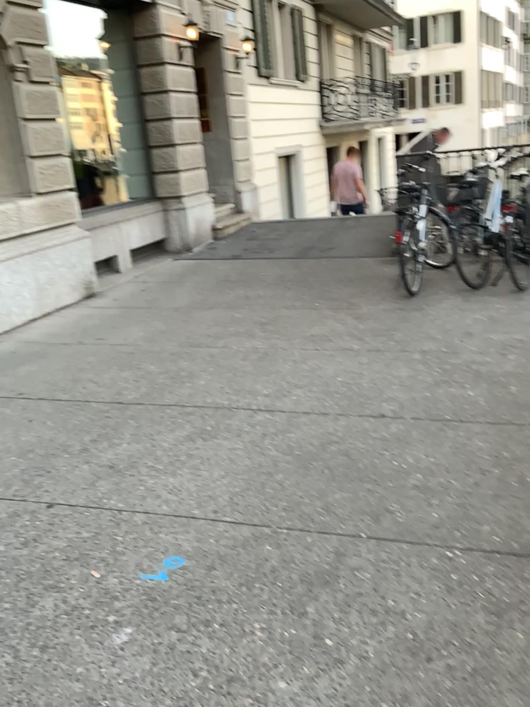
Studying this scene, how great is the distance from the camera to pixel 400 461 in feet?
10.5

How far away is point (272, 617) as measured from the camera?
7.39 ft

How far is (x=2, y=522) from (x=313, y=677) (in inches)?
60.1

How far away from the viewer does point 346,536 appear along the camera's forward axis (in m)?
2.65

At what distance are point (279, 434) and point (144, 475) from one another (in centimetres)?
71

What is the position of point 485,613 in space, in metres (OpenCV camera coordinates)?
(0.67, 0.79, 2.19)

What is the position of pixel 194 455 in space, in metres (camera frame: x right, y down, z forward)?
(-0.33, 0.48, 3.44)

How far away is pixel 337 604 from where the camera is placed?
229 cm

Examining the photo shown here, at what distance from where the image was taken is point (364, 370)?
438cm

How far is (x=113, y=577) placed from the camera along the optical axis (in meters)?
2.52

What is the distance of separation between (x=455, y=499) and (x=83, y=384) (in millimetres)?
2580

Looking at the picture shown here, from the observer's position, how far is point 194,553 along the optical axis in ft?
8.60

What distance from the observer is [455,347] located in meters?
4.66

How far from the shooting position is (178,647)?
2.16 metres

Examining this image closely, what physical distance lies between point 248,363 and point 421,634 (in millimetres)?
2731

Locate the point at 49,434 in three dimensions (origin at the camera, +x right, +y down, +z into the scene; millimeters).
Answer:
(-1122, 424, 3803)
